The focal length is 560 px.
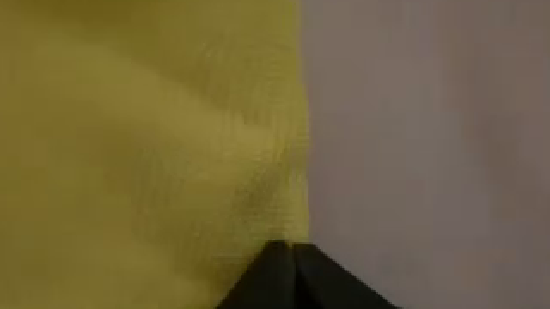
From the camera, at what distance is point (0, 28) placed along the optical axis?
0.103 m

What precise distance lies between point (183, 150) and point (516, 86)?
74 mm

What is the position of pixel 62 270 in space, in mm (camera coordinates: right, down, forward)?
(-39, 21, 98)

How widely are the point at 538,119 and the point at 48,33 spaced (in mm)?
103

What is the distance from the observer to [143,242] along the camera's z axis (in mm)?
102

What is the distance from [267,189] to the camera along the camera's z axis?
0.108 metres

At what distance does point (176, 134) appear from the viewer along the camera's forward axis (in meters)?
0.106

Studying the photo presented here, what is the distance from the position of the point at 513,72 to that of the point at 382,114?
32 mm

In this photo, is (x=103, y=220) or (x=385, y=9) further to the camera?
(x=385, y=9)

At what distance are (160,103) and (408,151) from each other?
0.167ft

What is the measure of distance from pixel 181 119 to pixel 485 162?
63mm

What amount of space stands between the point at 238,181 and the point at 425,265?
0.133ft

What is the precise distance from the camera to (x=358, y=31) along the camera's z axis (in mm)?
121

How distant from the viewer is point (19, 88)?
0.102 metres

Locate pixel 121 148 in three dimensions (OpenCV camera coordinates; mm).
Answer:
(-29, -1, 103)

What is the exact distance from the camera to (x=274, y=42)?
116mm

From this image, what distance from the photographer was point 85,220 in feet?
0.330

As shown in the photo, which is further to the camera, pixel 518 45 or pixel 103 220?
pixel 518 45

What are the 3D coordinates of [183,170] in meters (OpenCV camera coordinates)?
(-0.017, 0.003, 0.104)

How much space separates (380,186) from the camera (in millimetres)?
113
